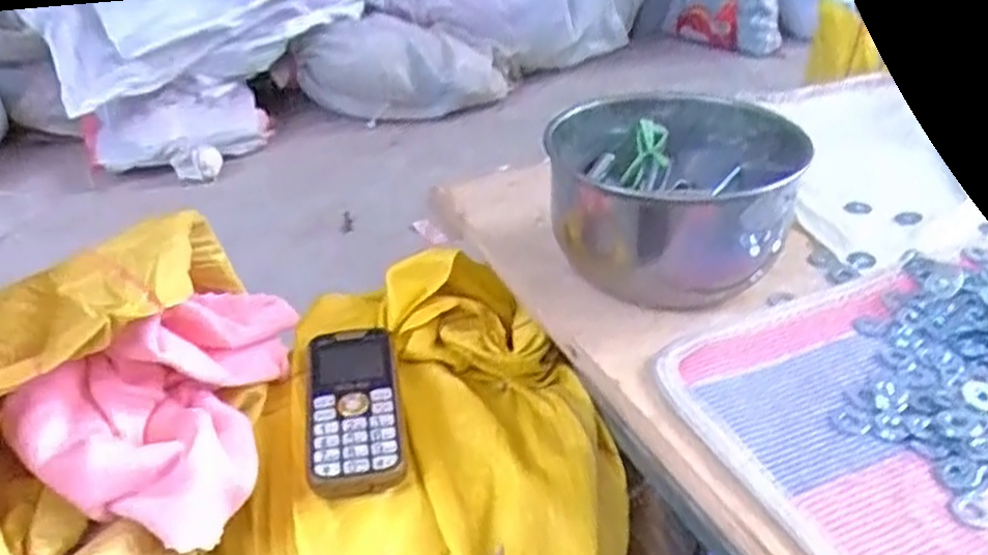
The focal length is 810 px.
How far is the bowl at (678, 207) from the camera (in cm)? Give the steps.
Edges: (545, 152), (814, 152)
Physical size across the view ≈ 18.4 cm
Size in pixels = 814 - 545 = 269 px
Distance from the camera = focal length × physical size / size in pixels = 810 × 18.4 / 269 = 55.4 cm
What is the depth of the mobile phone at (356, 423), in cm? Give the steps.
Edges: (344, 331), (360, 494)
Physical size across the view ≈ 10.5 cm
Size in pixels = √((360 - 344)² + (494 - 331)²) = 164 px
Distance from the camera = focal length × physical size / size in pixels = 810 × 10.5 / 164 = 51.9 cm
